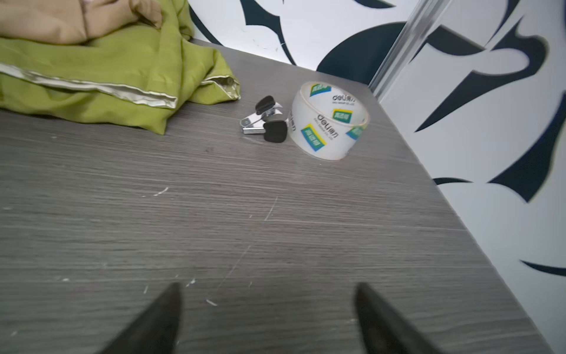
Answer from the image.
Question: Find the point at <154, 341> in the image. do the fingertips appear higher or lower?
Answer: higher

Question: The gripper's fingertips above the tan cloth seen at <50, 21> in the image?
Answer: no

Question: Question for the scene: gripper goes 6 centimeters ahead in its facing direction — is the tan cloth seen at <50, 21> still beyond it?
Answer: yes

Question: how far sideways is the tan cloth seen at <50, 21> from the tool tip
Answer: left 0.177 meters

